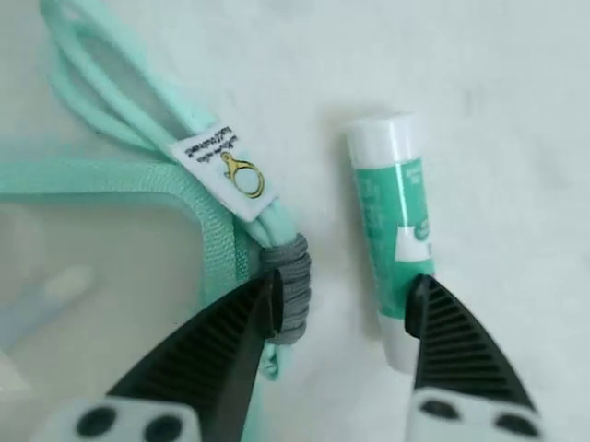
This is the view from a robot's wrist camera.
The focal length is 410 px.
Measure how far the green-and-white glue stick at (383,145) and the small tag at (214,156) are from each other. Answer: roughly 2.0 inches
